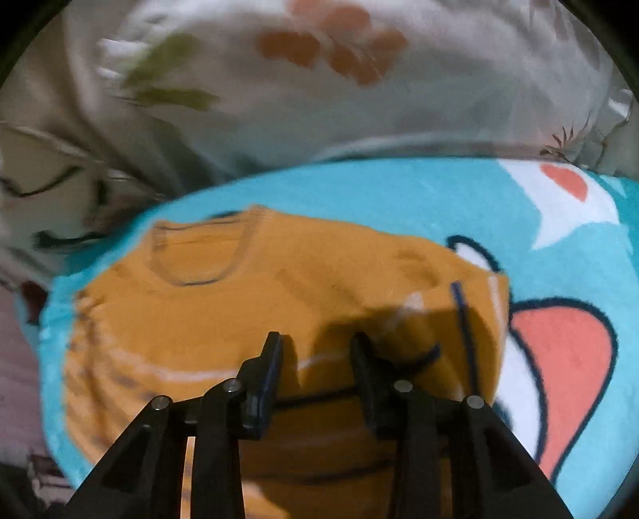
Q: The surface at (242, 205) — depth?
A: About 20.0cm.
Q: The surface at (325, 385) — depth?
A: About 10.9cm.
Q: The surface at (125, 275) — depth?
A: About 19.7cm.
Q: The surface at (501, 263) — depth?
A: About 12.3cm.
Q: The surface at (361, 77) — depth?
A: About 11.3cm.
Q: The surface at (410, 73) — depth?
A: About 10.3cm.
